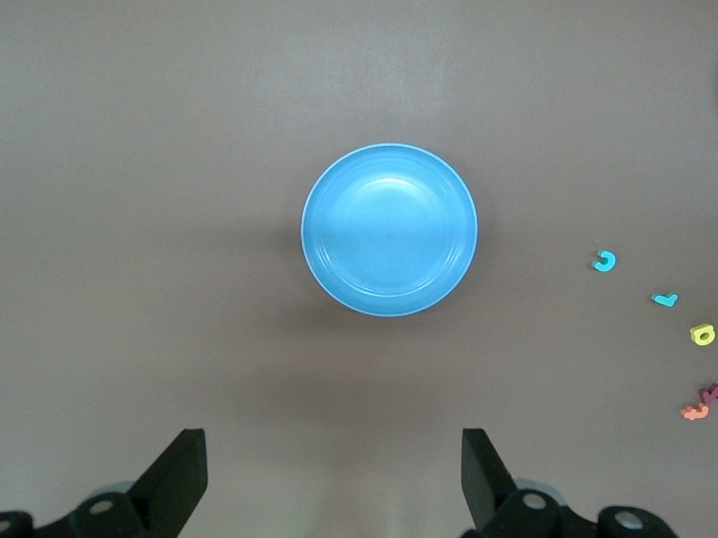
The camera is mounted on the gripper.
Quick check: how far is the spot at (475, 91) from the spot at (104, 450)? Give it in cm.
around 66.6 cm
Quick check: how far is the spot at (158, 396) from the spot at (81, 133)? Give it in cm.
around 33.5 cm
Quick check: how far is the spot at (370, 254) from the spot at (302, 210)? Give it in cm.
around 9.5 cm
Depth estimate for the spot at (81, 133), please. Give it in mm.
around 483 mm
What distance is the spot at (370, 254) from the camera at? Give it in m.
around 0.514 m
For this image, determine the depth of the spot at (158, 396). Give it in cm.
around 57.4 cm
